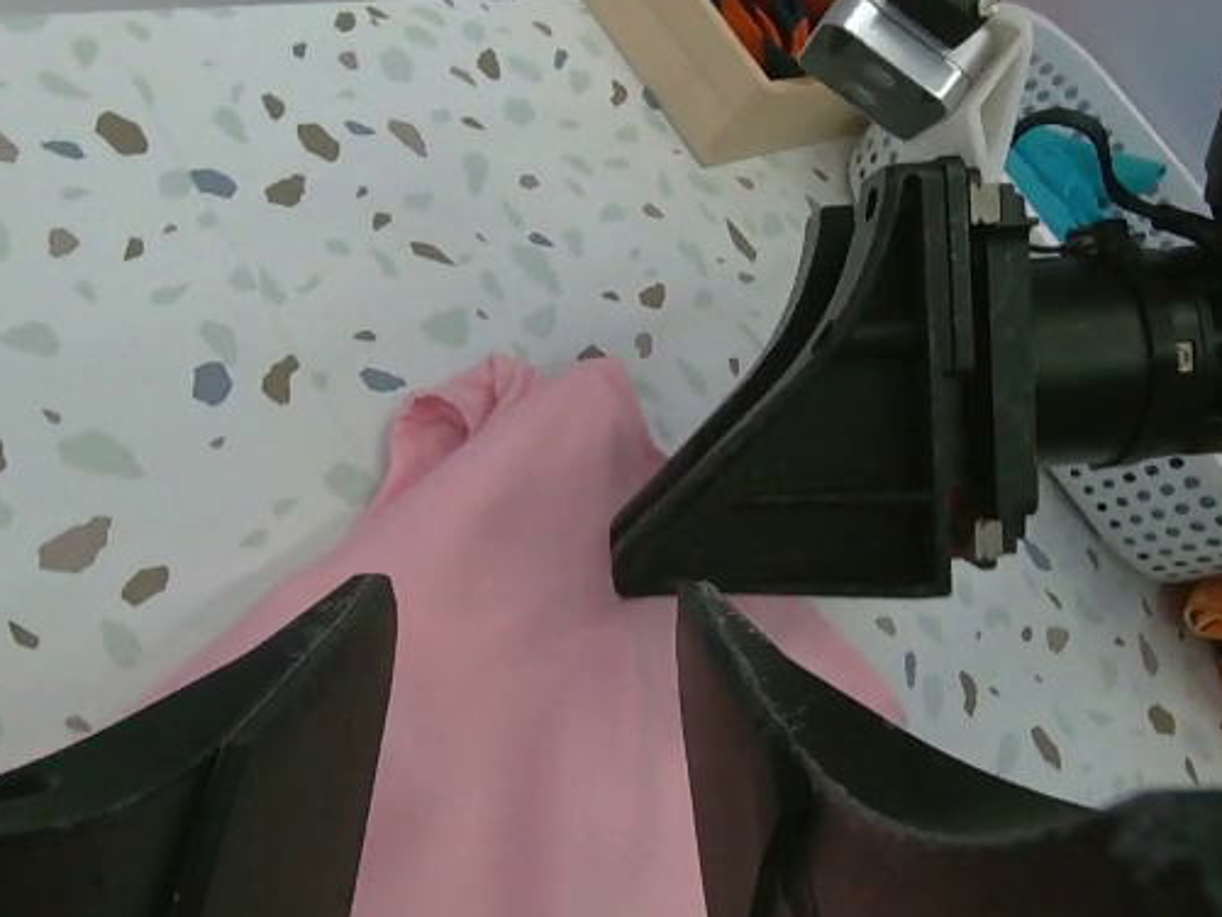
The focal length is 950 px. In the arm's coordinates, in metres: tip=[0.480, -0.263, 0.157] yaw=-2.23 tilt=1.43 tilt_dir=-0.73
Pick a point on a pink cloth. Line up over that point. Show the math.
Pink cloth: at (530, 874)
Spot straight below the gripper: (307, 790)
Gap right in the image ≈ 0.054 m
Gap up in the image ≈ -0.021 m
Image right, in the arm's axes = (cos(yaw), sin(yaw)) = (cos(-2.23), sin(-2.23)) = (-0.612, -0.790)
Image up, in the arm's axes = (-sin(yaw), cos(yaw)) = (0.790, -0.612)
Move = gap right * image right + gap up * image up = 0.054 * (-0.612, -0.790) + (-0.021) * (0.790, -0.612) = (-0.050, -0.030) m
Goal = tip + move = (0.480, -0.263) + (-0.050, -0.030) = (0.430, -0.293) m
Distance to move = sqrt((-0.050)^2 + (-0.030)^2) = 0.058 m
Already lined up (within 0.02 m)? 0.058 >= 0.02, so no
